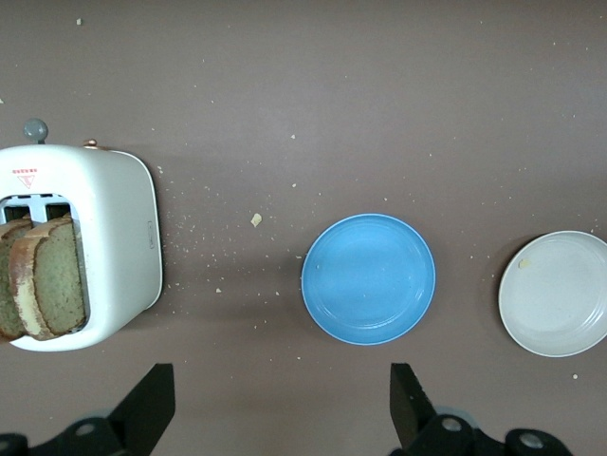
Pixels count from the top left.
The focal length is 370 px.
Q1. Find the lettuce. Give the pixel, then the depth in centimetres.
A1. I'd need a view that shows the lettuce, and this one doesn't.

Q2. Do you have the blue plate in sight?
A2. Yep

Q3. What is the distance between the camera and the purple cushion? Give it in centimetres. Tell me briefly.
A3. I can't tell, because I don't see any purple cushion.

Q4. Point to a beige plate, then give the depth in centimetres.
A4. (555, 293), 57.0 cm

